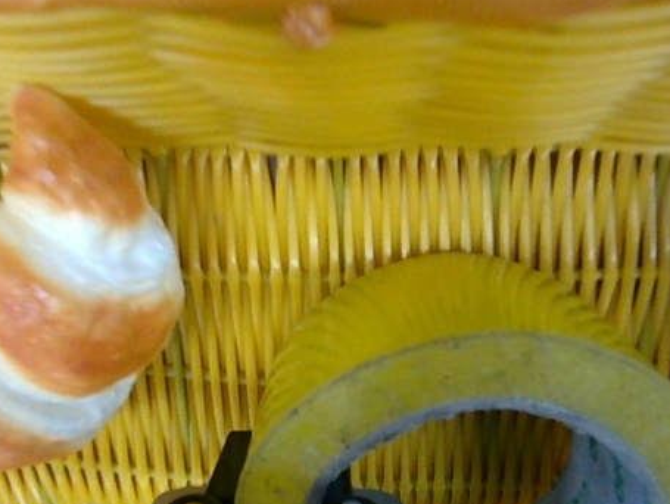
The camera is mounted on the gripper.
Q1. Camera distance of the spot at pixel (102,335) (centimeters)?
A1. 11.6 centimeters

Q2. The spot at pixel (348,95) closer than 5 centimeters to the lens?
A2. no

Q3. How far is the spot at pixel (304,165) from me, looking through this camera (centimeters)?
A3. 15.1 centimeters

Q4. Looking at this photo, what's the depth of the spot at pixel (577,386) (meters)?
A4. 0.110 meters

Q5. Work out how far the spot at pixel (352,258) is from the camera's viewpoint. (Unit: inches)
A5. 6.1 inches

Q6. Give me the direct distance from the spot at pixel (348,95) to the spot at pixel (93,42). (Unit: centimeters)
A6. 4.8 centimeters

